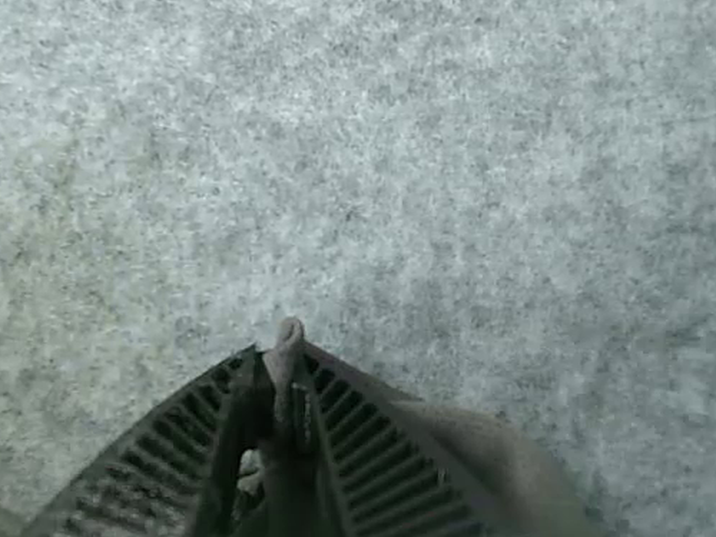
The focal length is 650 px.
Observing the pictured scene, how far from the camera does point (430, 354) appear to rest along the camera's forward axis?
0.136m

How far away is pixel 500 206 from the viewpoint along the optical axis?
0.139 m

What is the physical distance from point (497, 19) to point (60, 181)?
106 millimetres

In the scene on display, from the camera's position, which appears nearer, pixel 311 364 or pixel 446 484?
pixel 446 484

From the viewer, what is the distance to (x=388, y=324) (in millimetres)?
138

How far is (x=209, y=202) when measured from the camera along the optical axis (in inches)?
5.76

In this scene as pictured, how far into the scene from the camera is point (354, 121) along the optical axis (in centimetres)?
14.5

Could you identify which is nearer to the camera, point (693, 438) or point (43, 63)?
point (693, 438)

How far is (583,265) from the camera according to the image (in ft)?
0.443

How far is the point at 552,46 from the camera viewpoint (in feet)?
0.466

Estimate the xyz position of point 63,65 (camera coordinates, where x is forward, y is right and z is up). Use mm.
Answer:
(155, -71, 49)

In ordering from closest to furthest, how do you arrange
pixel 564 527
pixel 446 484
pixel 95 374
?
1. pixel 446 484
2. pixel 564 527
3. pixel 95 374

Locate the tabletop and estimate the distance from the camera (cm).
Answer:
(476, 119), 14.2 cm

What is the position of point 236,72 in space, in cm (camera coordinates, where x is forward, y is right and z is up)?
(15.0, -2.8, 4.5)

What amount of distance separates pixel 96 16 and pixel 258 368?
0.096 m

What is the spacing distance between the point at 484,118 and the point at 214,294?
70 millimetres

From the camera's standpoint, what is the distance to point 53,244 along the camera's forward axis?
0.490 ft

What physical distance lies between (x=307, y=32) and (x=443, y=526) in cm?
11.0
